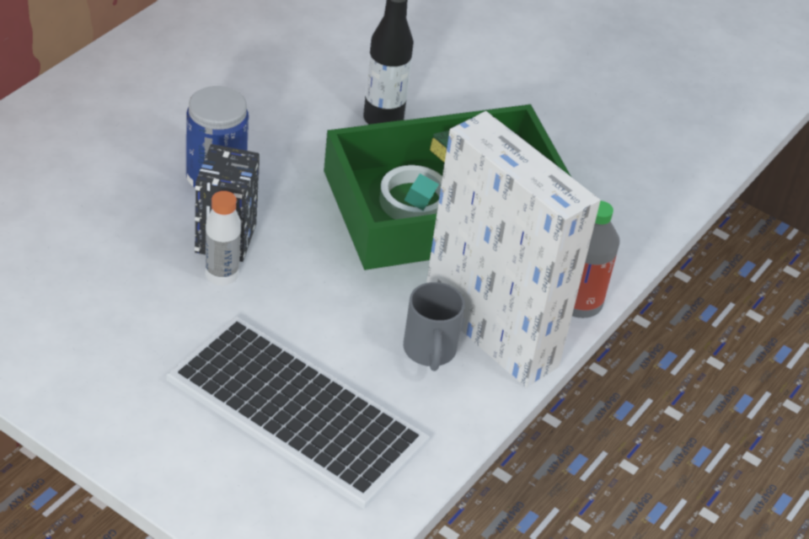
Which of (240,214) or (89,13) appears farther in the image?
(89,13)

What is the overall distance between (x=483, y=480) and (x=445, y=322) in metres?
0.94

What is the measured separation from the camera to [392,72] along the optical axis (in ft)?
7.57

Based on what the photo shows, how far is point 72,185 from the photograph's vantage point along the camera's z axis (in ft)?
7.33

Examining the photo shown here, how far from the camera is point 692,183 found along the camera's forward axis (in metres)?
2.36

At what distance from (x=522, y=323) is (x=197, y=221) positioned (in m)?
0.45

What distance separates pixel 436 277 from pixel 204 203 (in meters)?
0.31

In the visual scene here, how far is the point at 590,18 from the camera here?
103.29 inches

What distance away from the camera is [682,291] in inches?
129.12

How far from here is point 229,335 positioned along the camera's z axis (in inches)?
80.51

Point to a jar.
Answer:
(214, 125)

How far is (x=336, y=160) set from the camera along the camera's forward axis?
2.23m

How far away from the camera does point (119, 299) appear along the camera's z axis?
2.09 meters

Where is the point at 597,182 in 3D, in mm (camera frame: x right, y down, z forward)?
(274, -124, 2343)

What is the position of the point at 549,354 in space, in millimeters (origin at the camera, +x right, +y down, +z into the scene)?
(179, 105, 2039)

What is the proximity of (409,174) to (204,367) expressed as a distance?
45.5cm

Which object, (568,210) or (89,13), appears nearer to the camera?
(568,210)
